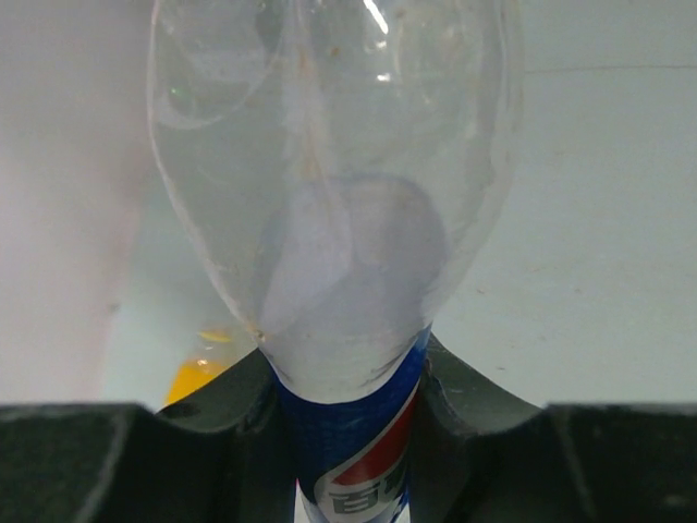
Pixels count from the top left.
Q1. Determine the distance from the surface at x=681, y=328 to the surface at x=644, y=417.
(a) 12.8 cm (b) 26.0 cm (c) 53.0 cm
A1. b

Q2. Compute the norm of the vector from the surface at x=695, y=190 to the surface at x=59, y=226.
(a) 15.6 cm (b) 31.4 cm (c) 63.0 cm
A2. c

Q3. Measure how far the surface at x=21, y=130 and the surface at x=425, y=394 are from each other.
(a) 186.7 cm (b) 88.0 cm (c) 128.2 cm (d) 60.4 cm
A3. d

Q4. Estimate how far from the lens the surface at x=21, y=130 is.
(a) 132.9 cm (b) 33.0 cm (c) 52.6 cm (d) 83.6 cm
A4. c

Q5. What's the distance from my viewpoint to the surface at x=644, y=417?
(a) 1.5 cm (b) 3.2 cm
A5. b

